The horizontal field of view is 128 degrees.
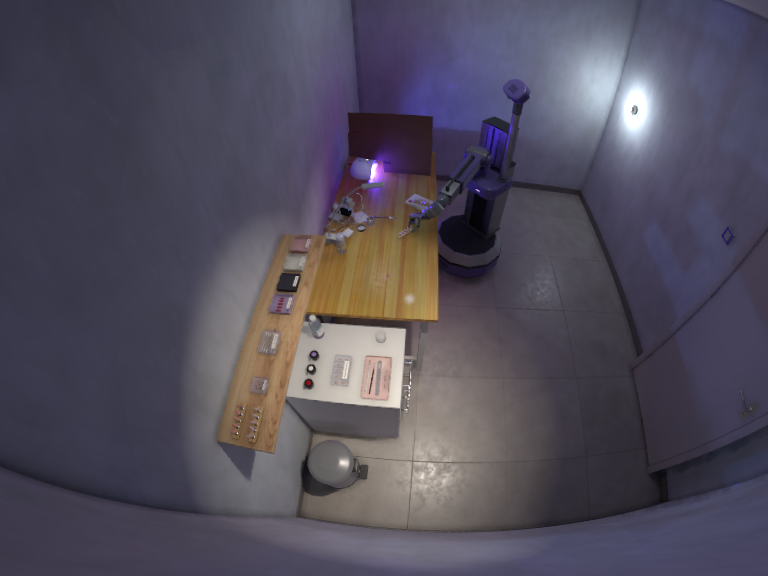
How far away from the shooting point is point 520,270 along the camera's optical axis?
2.833 meters

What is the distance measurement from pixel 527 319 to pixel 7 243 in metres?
2.831

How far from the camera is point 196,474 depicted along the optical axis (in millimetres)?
795

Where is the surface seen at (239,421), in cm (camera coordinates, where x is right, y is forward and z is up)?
(-45.1, 95.1, -41.7)

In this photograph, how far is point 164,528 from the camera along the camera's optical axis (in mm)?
429

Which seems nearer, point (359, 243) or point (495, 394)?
point (359, 243)

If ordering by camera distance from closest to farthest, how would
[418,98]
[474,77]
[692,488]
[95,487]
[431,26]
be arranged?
[95,487], [692,488], [431,26], [474,77], [418,98]

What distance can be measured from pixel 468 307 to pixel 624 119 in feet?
7.672

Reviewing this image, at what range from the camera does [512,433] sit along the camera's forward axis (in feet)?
6.604

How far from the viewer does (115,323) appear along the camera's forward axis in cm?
54.1

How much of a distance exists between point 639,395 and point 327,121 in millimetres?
2998

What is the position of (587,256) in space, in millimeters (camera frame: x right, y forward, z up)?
(1973, 2917, 305)

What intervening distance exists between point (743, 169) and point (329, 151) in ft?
8.708

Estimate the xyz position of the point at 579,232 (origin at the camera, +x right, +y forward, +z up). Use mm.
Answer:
(2017, 3116, 573)

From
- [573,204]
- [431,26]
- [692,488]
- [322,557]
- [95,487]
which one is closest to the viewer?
[95,487]

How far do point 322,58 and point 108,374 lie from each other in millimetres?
1961

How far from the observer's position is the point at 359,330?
5.679ft

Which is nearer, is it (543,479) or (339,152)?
(543,479)

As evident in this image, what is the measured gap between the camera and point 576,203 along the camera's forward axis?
340.1 cm

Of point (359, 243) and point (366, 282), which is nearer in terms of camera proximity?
point (366, 282)

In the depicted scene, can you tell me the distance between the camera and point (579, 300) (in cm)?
261.9

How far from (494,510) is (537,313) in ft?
5.040

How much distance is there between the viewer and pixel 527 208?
3334 millimetres
